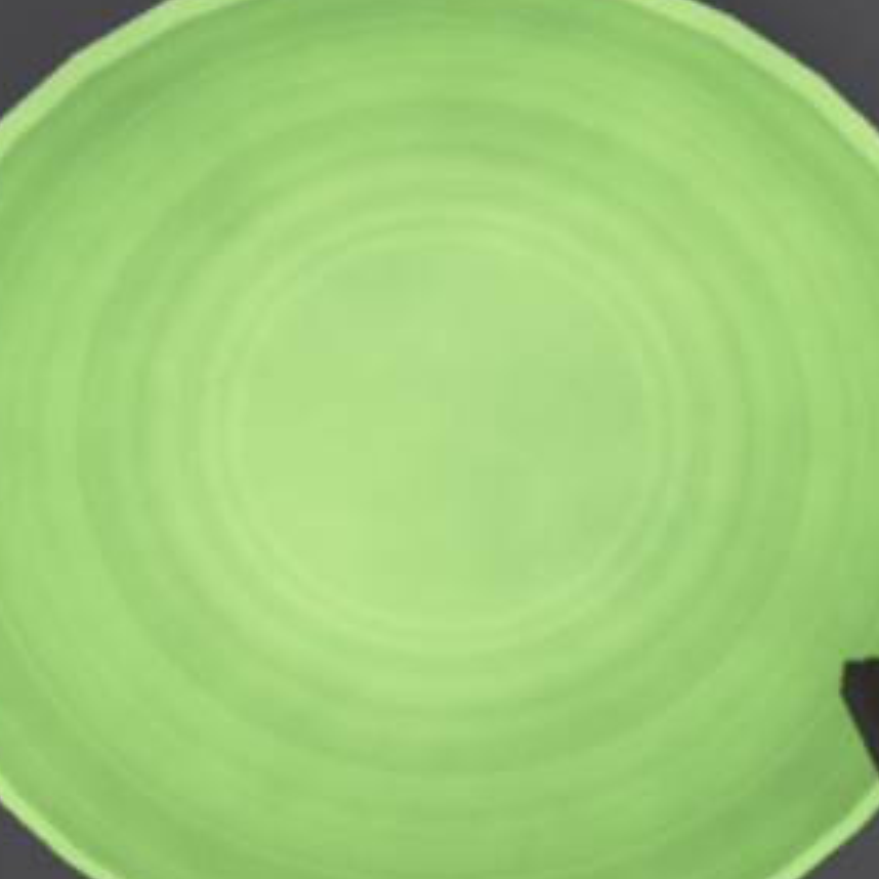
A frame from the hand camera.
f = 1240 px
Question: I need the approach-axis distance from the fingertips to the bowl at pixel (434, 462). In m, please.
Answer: The bowl at pixel (434, 462): 0.108m.

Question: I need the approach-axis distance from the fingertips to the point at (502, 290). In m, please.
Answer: The point at (502, 290): 0.108m.

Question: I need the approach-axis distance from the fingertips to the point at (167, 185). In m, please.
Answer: The point at (167, 185): 0.094m.

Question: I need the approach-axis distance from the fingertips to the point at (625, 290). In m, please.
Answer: The point at (625, 290): 0.107m.

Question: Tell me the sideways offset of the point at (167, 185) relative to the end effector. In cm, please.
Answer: Roughly 3.6cm to the left for the point at (167, 185).

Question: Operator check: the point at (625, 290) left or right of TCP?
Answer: Right, I think.

